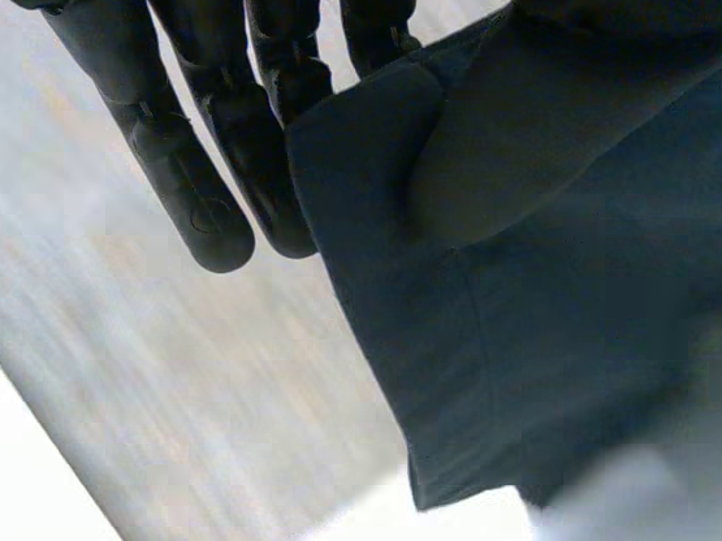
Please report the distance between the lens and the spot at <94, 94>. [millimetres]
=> 587
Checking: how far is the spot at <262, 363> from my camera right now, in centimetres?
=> 59
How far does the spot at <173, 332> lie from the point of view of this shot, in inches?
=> 23
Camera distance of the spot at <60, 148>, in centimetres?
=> 59
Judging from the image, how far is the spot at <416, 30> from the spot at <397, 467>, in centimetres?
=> 52
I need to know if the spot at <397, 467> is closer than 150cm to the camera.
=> Yes
